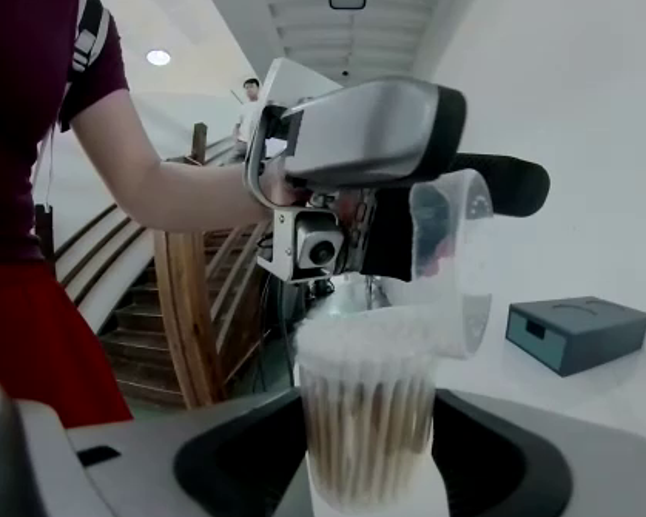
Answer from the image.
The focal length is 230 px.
the spot at 529,335 camera distance: 0.267 meters
the cotton swab container at 364,406 to the spot at 498,84 dist: 1.050 meters
the cotton swab container at 364,406/the spot at 215,102 closer to camera: the cotton swab container at 364,406
the spot at 529,335 distance from the spot at 295,79: 0.434 meters
the spot at 349,216 distance from lens: 0.159 meters
the spot at 406,60 camera range: 1.720 meters
dist the spot at 349,216 to the spot at 208,110: 4.554 meters
the spot at 295,79 observed depth: 0.125 meters
